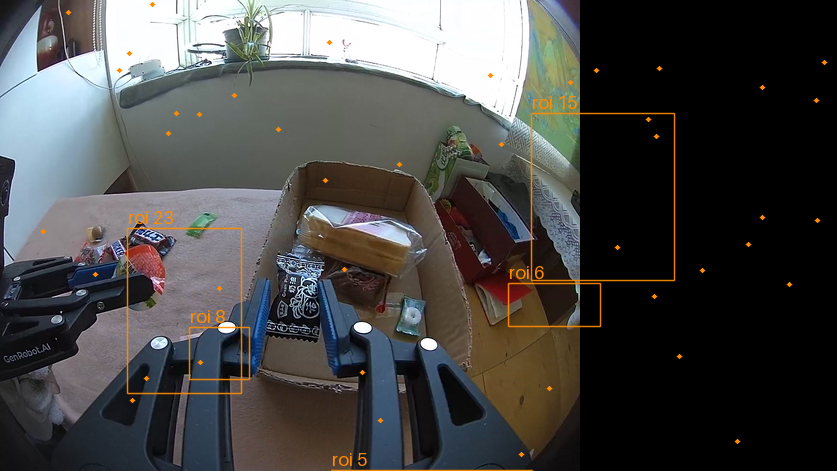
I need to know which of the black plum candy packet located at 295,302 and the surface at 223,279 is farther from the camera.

The surface at 223,279.

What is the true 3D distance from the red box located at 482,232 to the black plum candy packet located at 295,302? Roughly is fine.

68 centimetres.

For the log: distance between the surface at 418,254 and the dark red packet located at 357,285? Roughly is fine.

6 centimetres.

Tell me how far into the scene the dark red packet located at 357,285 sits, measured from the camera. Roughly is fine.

20 centimetres.

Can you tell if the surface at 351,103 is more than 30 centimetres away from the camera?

Yep.

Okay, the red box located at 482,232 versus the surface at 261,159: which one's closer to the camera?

The red box located at 482,232.

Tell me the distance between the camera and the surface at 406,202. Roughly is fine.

29 centimetres.

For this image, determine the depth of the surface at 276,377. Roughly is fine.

11 centimetres.

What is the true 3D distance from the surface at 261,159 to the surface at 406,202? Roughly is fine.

53 centimetres.

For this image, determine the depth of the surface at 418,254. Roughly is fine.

17 centimetres.

